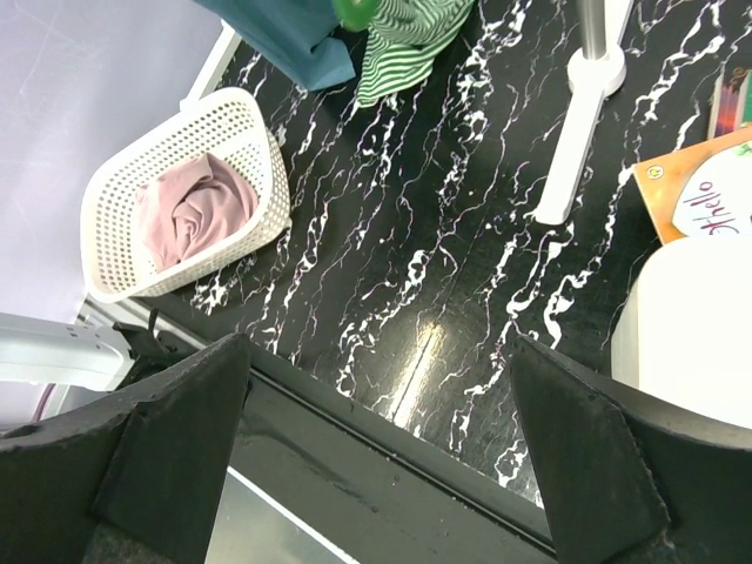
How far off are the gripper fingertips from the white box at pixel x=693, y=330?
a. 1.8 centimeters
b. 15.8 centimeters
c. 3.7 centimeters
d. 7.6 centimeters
b
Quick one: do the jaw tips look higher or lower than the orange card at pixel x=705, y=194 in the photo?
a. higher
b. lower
b
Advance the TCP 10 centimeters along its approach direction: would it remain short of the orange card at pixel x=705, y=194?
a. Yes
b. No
a
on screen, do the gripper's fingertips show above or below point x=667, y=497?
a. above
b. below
a
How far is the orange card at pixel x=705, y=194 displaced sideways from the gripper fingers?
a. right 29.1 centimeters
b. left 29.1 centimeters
a
